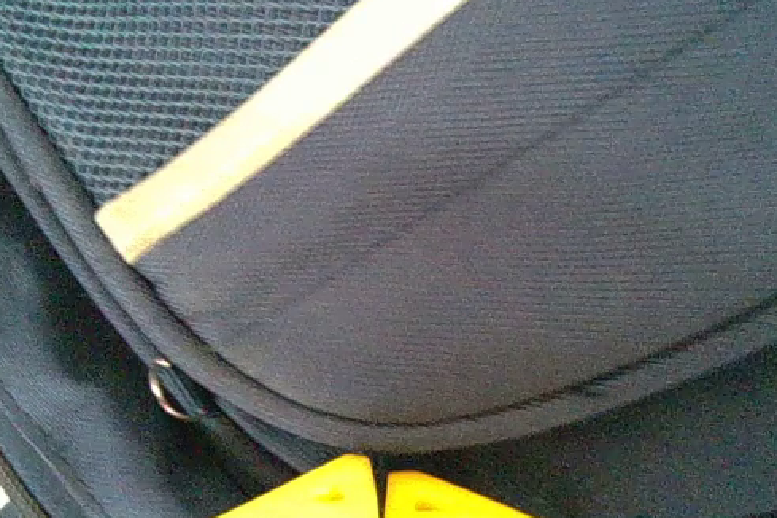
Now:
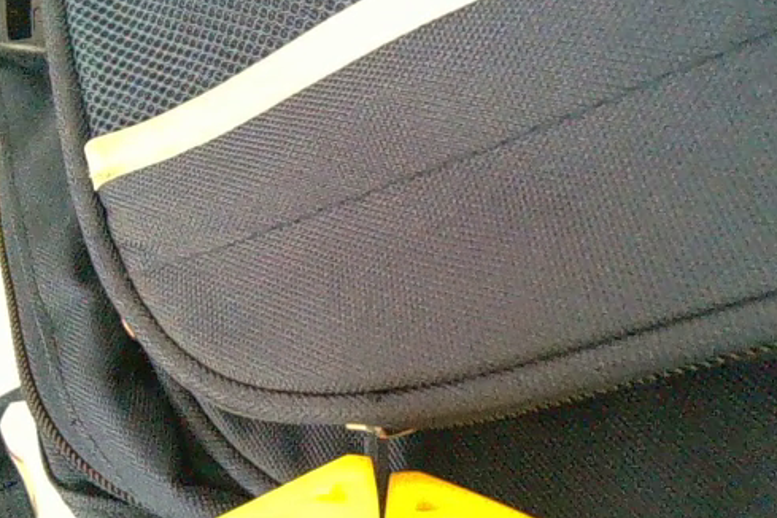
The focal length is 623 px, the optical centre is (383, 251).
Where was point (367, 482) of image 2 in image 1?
on the gripper
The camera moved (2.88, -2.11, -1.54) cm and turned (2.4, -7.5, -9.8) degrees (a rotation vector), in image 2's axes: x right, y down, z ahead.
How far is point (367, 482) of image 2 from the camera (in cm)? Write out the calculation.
Same point in image 1: it moves with the camera, so can't triangulate
Depth by eye: about 8.2 cm
